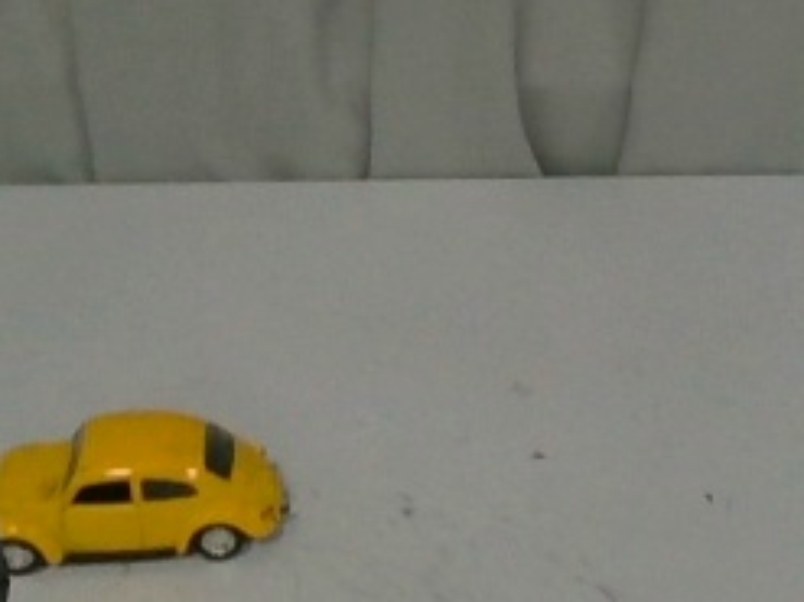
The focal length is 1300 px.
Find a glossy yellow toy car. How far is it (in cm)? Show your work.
Pixel: (148, 483)
Opposite edges: (128, 415), (139, 554)
Apparent span = sqrt((139 - 128)**2 + (554 - 415)**2) = 139 px
Real span ~ 4.4 cm
Depth = focal length * real span / apparent span = 1300 * 4.4 / 139 = 41.2 cm
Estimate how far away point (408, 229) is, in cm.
63.0
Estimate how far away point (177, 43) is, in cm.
60.4
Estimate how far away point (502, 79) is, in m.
0.61
